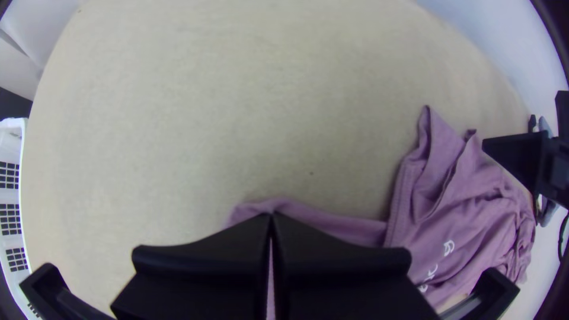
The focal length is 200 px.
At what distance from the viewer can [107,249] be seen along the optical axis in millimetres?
124

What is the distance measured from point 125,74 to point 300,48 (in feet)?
0.51

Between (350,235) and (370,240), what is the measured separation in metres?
0.02

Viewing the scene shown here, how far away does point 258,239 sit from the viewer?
0.211ft

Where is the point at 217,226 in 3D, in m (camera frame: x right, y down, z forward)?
(-0.036, 0.042, 0.131)

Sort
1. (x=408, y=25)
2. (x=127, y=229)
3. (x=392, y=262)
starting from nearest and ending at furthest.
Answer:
(x=392, y=262) → (x=127, y=229) → (x=408, y=25)

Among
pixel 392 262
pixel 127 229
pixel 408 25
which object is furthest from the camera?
pixel 408 25

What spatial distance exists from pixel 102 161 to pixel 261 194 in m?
0.14

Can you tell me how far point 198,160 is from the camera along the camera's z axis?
0.14 metres

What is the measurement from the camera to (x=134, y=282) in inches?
1.37

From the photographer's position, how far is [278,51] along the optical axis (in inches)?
5.67

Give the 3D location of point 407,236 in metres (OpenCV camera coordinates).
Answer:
(0.111, 0.059, 0.130)

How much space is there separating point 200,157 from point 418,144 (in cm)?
17.6

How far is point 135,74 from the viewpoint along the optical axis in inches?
5.45

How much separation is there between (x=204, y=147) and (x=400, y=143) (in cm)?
15.1

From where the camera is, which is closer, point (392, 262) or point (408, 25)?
point (392, 262)

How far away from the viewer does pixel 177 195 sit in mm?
132

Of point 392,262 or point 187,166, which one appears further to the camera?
point 187,166

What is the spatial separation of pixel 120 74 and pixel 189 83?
79mm

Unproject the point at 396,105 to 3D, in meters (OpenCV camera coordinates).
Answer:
(0.107, -0.049, 0.144)

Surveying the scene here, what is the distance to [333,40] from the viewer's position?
0.483 feet

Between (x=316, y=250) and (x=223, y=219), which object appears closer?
(x=316, y=250)

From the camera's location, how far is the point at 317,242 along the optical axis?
5.7 cm
